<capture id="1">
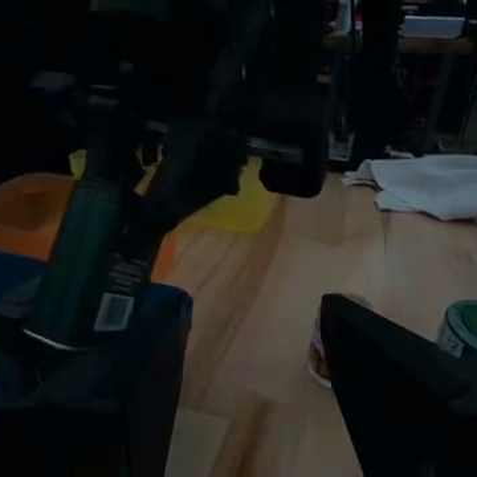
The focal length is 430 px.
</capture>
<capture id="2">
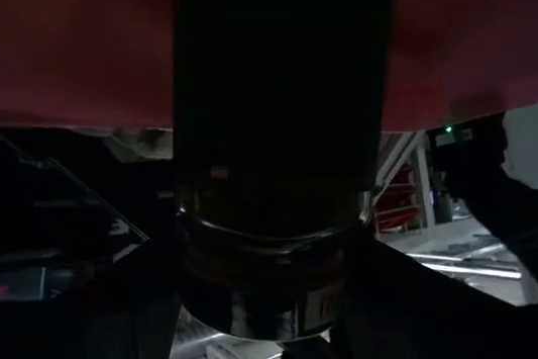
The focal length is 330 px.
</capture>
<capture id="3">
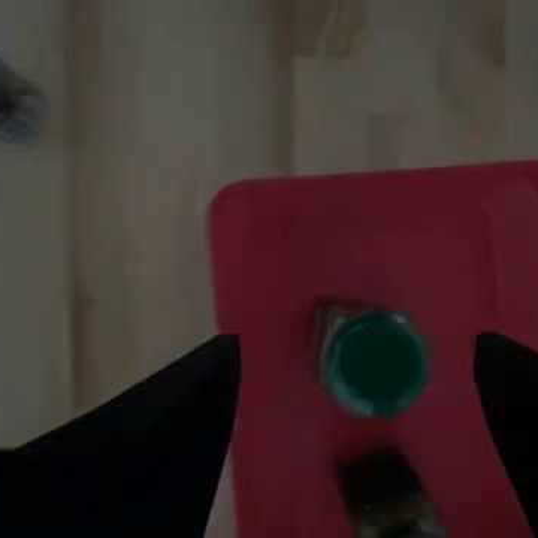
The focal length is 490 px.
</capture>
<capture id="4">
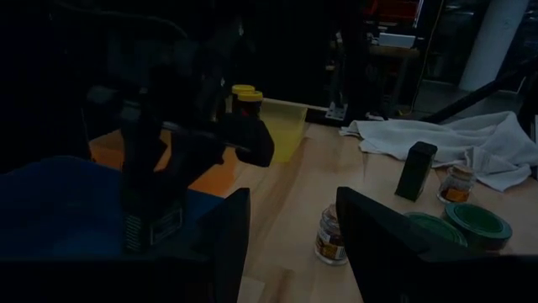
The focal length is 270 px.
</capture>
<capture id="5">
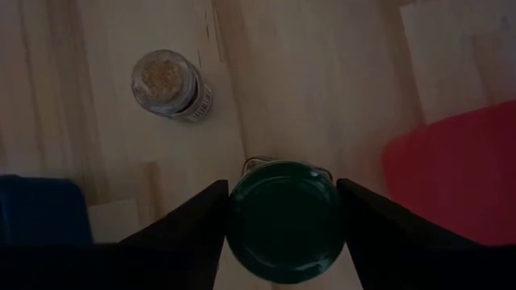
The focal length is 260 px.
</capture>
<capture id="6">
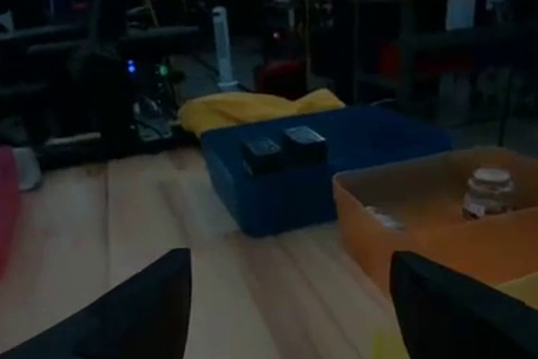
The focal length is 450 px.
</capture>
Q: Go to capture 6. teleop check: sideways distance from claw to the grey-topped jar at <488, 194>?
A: Right by 19.9 centimeters.
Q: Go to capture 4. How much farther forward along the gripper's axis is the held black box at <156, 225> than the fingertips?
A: 11.4 centimeters.
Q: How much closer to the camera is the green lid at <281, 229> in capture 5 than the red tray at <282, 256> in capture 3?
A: 22.3 centimeters.
